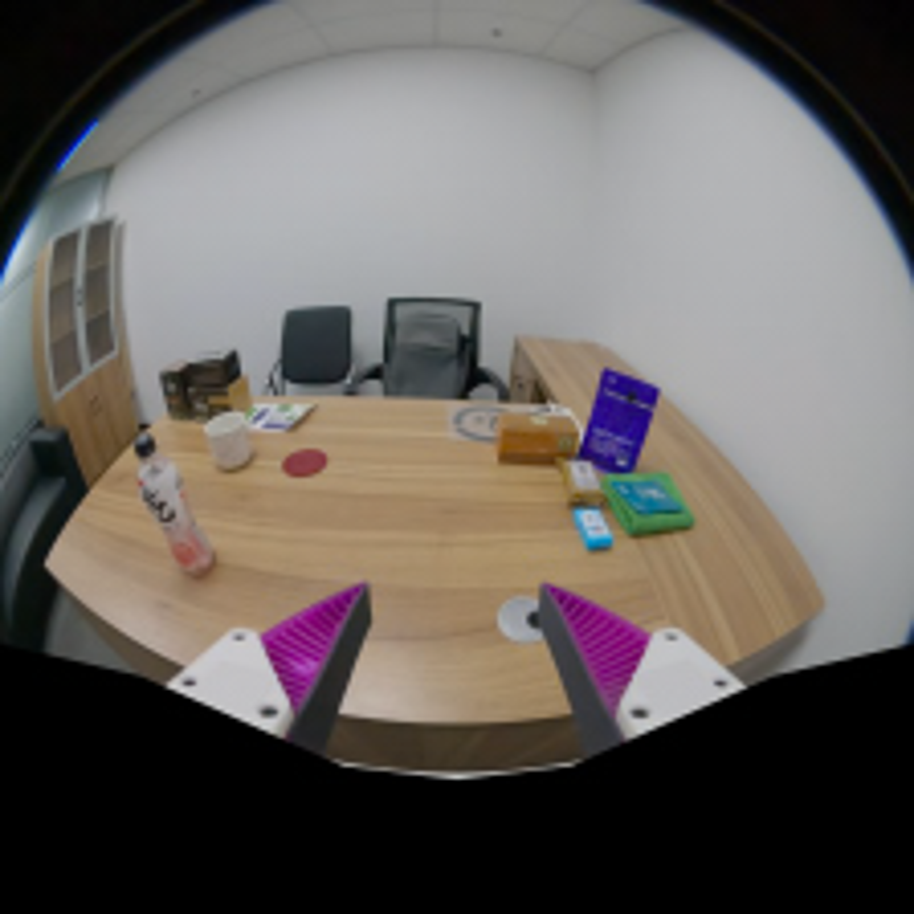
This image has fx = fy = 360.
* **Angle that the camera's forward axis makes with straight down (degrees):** 57 deg
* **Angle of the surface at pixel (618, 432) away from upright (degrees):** 11 deg
